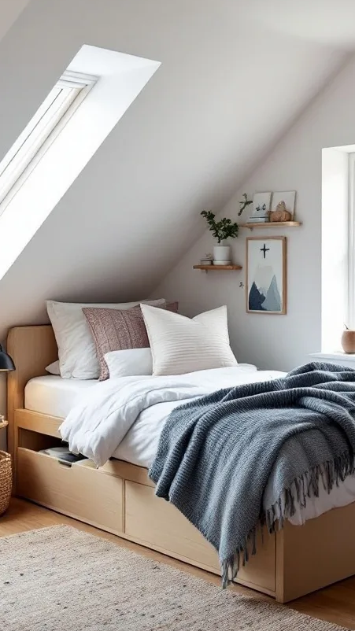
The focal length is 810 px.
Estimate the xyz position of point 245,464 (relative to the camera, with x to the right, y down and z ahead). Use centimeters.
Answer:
(25, 55, 299)

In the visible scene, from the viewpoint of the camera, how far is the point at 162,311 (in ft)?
15.2

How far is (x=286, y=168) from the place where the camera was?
15.9 feet

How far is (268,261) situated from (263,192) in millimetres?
431

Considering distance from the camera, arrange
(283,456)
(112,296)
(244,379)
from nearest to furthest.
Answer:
(283,456) → (244,379) → (112,296)

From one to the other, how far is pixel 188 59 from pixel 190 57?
0.01m

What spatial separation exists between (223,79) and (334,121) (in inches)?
34.0

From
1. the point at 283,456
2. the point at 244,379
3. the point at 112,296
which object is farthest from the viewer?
the point at 112,296

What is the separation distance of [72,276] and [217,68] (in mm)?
1526

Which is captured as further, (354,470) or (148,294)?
(148,294)

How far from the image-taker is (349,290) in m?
4.89

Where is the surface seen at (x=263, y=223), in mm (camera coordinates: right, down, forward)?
(515, -555, 4819)

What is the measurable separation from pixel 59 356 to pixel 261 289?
130 cm

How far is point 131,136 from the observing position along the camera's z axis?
13.4ft

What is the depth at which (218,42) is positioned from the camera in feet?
12.5

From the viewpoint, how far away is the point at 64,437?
159 inches

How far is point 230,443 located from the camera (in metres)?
3.12

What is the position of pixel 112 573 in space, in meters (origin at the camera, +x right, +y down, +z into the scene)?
(-0.26, 1.06, 3.32)

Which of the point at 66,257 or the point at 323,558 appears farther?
the point at 66,257

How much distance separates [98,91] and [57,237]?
0.81m

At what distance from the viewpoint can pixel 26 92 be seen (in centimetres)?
345

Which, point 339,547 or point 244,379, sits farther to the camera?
point 244,379

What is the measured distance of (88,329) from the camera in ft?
15.5
